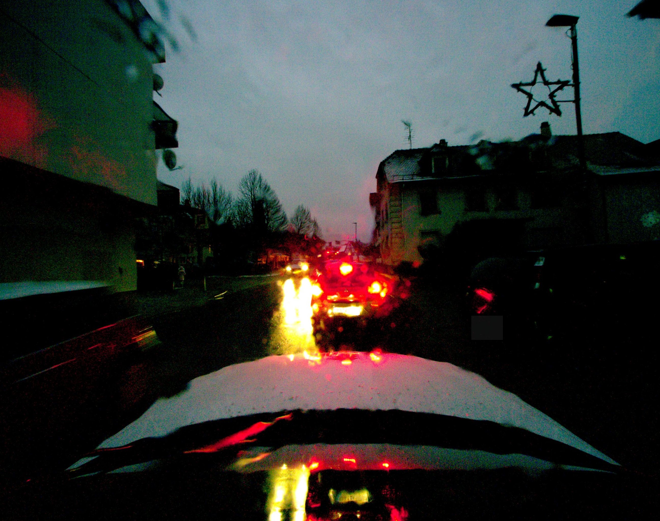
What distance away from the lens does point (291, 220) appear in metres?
49.6

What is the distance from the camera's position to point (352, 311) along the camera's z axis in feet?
17.0

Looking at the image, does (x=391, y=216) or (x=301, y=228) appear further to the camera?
(x=301, y=228)

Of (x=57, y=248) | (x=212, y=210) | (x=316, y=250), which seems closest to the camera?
(x=57, y=248)

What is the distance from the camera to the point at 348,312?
17.0 ft

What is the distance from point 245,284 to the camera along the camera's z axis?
53.4 feet

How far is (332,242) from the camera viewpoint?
234 feet

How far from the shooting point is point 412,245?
17.0 metres

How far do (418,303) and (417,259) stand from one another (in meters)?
9.67

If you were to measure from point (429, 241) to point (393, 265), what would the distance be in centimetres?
292

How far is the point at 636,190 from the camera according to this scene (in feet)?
47.7

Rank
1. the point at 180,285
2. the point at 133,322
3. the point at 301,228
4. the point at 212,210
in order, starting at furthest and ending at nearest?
1. the point at 301,228
2. the point at 180,285
3. the point at 212,210
4. the point at 133,322

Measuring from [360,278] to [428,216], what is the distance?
13.4 m

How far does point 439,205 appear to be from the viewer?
55.2 ft

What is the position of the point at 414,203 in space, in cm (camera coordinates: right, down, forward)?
(549, -381, 1701)

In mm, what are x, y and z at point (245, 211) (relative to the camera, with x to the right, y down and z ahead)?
(-9550, -5053, 26349)

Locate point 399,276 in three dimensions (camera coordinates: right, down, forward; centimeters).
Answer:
(395, 107, 1508)

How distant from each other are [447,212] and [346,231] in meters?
14.0

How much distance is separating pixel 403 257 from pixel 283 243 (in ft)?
58.5

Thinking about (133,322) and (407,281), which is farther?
(407,281)

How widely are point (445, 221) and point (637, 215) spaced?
1049cm

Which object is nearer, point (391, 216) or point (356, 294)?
point (356, 294)

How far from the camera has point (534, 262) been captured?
3.28 metres
